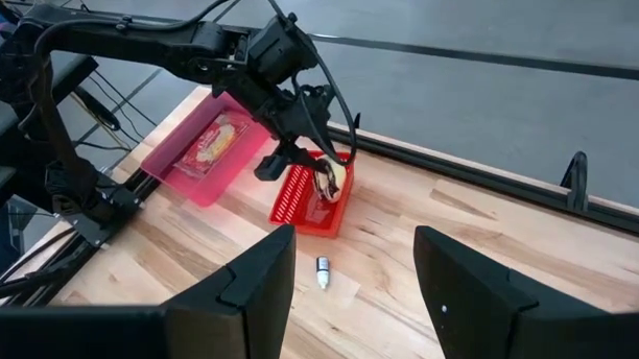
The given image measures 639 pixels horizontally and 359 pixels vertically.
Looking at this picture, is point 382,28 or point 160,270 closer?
point 160,270

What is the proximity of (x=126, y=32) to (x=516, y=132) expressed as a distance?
1.639 meters

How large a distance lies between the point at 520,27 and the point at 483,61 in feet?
1.176

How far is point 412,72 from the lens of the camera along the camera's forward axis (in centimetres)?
205.2

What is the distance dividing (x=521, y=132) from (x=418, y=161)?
125.2 cm

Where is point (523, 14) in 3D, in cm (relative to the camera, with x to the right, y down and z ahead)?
(126.2, -102.3, 206.5)

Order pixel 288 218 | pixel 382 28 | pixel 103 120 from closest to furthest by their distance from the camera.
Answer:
pixel 288 218, pixel 103 120, pixel 382 28

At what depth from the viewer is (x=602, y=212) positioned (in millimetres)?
452

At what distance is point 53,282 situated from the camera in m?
0.663

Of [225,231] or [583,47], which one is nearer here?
[225,231]

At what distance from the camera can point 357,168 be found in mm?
638

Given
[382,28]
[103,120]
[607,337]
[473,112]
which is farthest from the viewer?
[382,28]

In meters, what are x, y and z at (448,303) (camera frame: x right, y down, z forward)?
(0.032, 0.030, 0.082)

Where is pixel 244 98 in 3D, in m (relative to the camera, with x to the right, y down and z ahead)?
(-0.101, -0.110, 0.461)

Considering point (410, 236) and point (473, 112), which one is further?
point (473, 112)

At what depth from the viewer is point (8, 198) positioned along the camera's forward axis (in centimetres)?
89.8

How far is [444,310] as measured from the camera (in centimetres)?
8.4

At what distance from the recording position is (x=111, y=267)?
2.205ft

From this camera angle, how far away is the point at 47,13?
407 millimetres

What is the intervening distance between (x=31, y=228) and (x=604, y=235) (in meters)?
2.145

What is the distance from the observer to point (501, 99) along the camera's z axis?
1.713m

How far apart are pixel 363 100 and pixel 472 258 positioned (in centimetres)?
202.3
